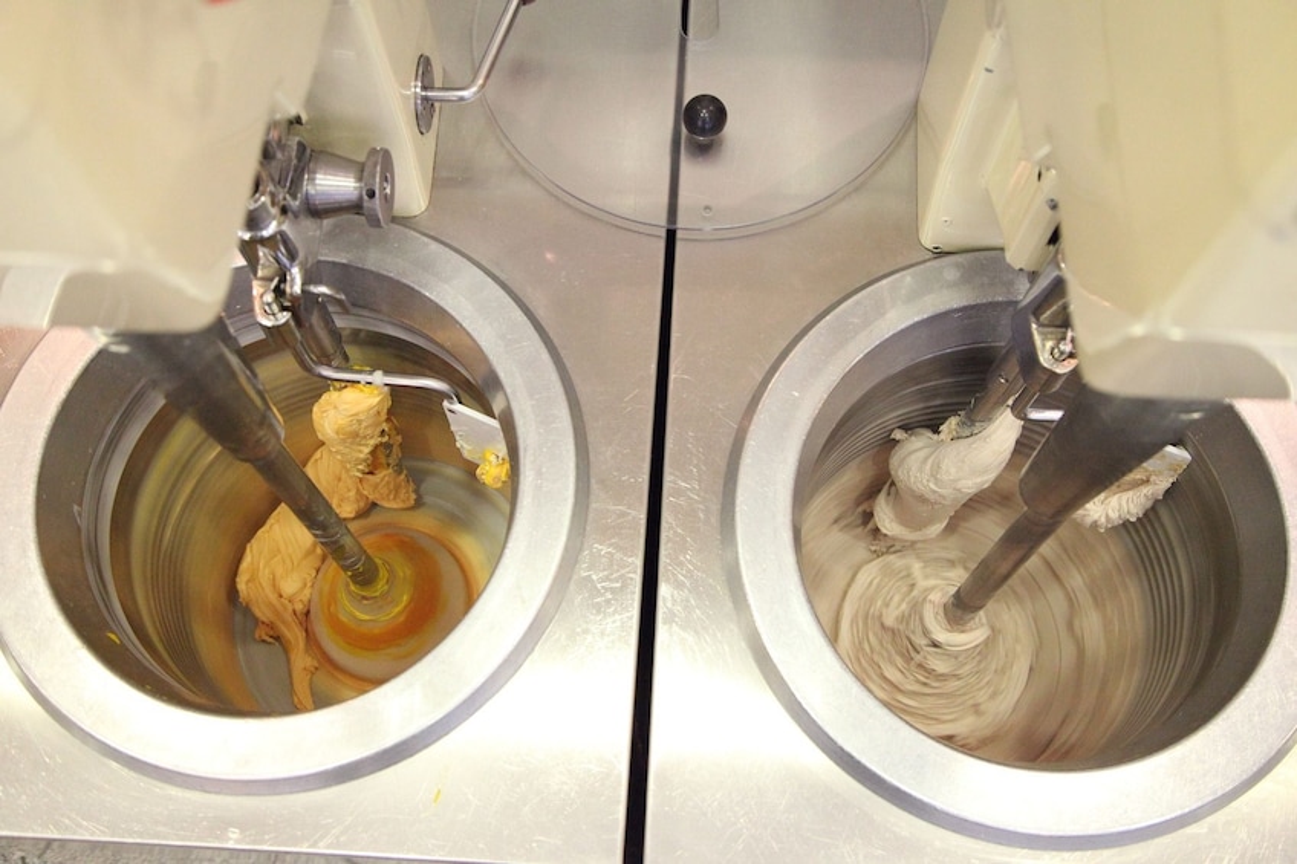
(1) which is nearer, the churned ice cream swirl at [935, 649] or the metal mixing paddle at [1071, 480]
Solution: the metal mixing paddle
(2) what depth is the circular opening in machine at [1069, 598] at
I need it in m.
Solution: 1.096 meters
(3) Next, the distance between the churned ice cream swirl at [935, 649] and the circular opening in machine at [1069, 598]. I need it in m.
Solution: 0.130 meters
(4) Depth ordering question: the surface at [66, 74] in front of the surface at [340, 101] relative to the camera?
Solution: yes
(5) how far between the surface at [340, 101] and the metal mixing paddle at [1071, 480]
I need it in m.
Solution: 0.481 meters
